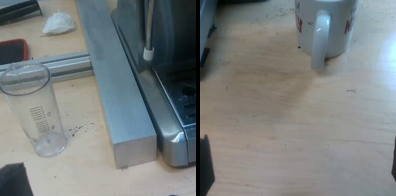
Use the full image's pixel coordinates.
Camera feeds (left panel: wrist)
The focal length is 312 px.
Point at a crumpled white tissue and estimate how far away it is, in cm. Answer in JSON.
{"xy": [58, 23], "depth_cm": 57.1}
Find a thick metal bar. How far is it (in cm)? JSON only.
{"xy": [112, 76], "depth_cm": 42.1}
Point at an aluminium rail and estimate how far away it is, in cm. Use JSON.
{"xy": [71, 67], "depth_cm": 48.3}
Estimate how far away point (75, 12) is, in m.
0.64
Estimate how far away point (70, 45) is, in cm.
56.0
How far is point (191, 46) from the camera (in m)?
0.42
